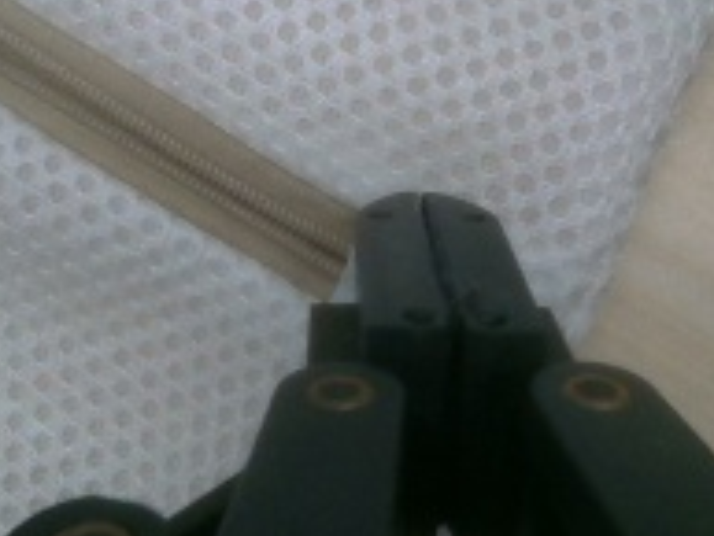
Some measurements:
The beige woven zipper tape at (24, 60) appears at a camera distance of 104 mm.
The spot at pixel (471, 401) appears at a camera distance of 73 mm.
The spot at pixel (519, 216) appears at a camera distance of 94 mm.
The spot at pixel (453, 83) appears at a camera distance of 95 mm.
